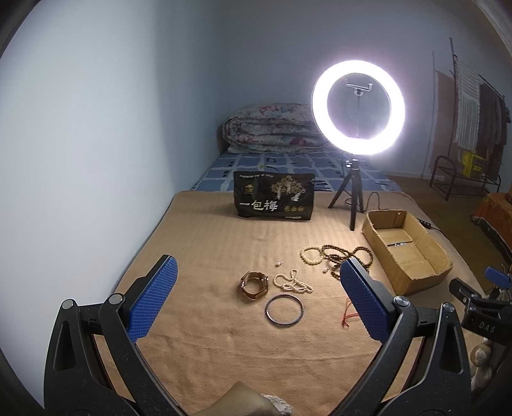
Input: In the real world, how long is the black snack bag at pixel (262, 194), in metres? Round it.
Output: 0.23 metres
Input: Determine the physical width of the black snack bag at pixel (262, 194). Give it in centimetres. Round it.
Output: 13 centimetres
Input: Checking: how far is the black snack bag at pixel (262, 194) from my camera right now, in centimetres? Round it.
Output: 58 centimetres
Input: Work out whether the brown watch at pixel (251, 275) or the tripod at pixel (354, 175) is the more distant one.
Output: the tripod
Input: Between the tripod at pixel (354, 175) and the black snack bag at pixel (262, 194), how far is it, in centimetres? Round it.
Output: 28 centimetres
